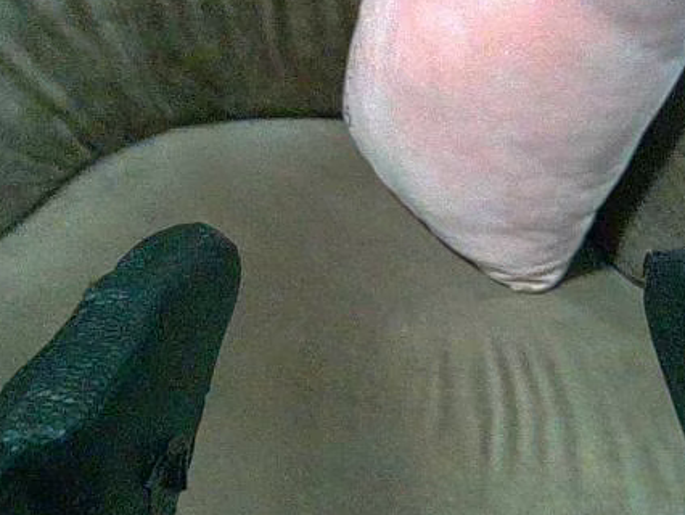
The depth of the surface at column 118, row 345 is 6.9 cm.
The surface at column 131, row 491 has a depth from the camera of 7.0 cm.
The surface at column 459, row 258 appears at a camera distance of 52.3 cm.
In camera coordinates, the surface at column 275, row 367 has a depth of 47.6 cm.
